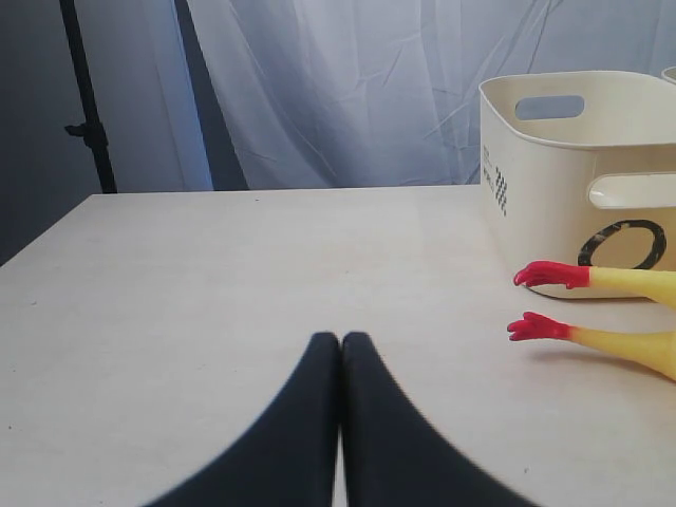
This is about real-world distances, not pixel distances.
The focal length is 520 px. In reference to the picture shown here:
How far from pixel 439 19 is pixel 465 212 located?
297mm

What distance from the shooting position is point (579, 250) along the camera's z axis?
1.415 feet

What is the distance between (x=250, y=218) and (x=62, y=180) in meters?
0.653

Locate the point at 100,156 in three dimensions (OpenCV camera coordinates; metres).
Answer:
(-0.365, -0.113, 0.812)

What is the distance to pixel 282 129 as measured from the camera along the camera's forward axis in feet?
3.070

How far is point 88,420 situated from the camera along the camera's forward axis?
0.372 metres

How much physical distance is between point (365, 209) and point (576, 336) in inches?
12.51

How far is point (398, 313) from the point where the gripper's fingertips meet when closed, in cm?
34.1

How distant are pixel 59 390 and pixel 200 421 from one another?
123 millimetres

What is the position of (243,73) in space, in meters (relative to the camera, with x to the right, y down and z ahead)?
(-0.161, -0.270, 0.903)

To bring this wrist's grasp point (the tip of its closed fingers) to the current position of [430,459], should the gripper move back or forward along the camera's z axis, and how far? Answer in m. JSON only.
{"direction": "back", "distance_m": 0.050}

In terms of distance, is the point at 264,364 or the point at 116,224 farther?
the point at 116,224

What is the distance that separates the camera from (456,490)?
0.202 feet

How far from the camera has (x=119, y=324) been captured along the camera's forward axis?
0.470m

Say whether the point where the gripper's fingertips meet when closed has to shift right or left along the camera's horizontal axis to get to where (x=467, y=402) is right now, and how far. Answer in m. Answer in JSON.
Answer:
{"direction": "right", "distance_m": 0.089}

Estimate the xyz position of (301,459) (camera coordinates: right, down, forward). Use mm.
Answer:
(-5, 30, 69)

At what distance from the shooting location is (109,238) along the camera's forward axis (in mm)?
621

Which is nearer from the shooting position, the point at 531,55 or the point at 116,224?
the point at 116,224

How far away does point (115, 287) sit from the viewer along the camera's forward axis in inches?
20.60

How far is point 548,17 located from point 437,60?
0.153 metres

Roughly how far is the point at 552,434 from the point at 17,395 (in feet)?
1.264

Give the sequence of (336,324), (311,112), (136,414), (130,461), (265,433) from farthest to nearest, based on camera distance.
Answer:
(311,112) → (336,324) → (136,414) → (130,461) → (265,433)

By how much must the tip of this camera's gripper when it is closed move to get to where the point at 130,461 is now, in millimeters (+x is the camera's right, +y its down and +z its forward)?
(-135, 117, 219)

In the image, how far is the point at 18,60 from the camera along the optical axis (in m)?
0.982

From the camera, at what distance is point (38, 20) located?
3.062 ft

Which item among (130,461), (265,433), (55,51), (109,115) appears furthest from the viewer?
(109,115)

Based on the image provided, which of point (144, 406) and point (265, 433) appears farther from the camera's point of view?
point (144, 406)
